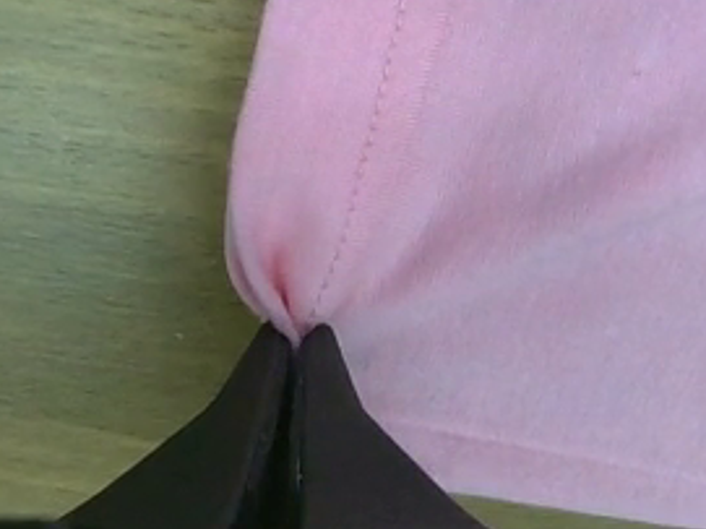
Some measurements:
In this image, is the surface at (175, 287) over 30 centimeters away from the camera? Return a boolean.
False
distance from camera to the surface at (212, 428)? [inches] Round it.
Approximately 4 inches
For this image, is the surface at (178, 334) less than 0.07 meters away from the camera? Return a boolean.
False
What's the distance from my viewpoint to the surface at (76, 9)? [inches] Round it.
Approximately 5 inches
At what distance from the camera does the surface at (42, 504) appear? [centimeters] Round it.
Approximately 17 centimeters
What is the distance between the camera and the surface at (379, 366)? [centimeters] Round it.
Approximately 16 centimeters
